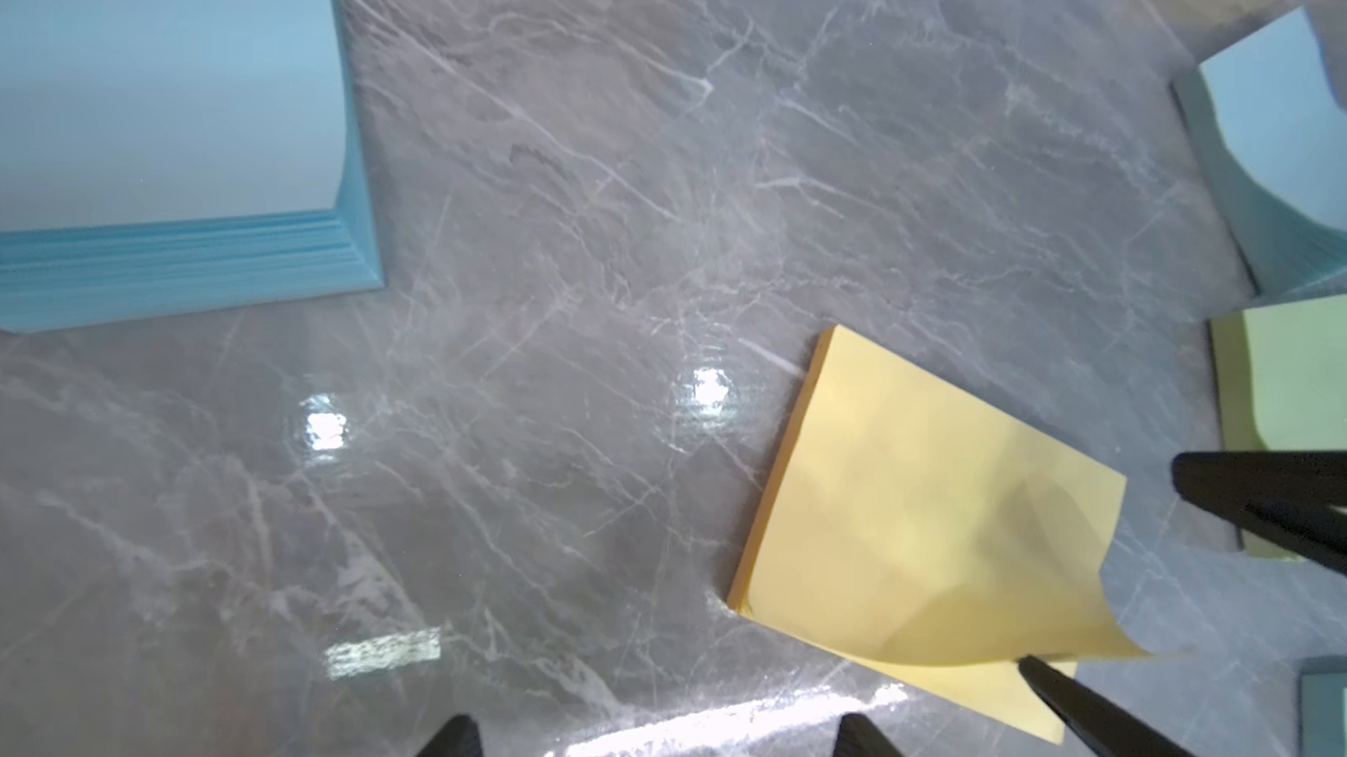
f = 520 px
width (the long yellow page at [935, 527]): 7.7cm.
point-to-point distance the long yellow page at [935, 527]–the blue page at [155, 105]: 21.0cm.
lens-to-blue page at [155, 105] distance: 11.3cm.
